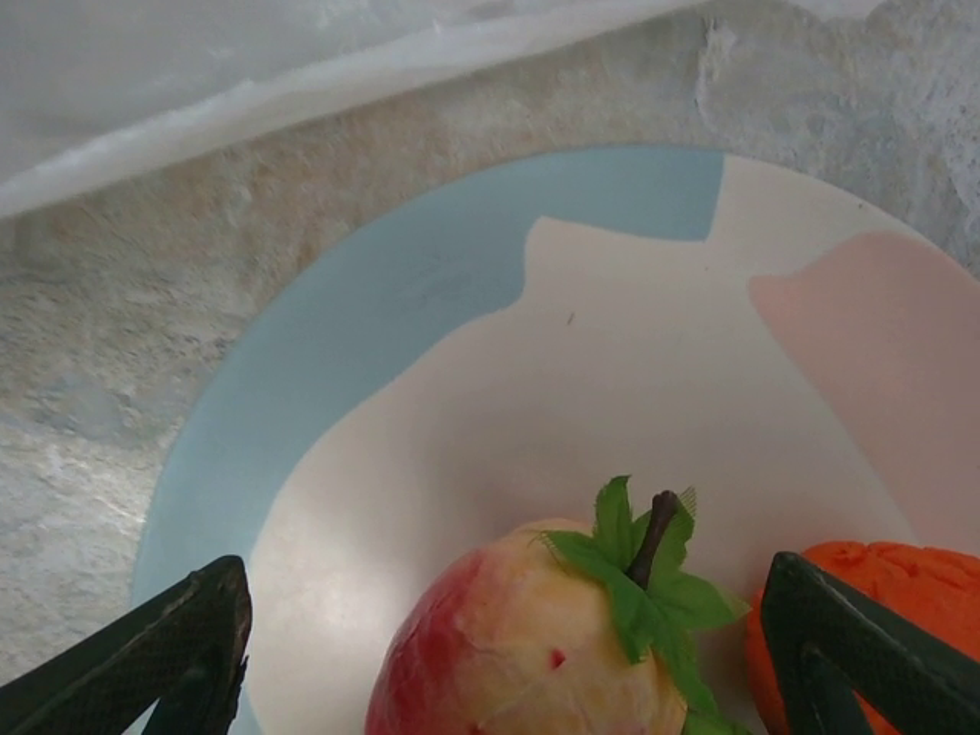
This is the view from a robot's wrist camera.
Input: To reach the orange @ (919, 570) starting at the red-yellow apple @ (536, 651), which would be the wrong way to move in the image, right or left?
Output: left
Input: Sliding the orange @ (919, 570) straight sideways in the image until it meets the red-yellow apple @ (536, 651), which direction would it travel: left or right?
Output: left
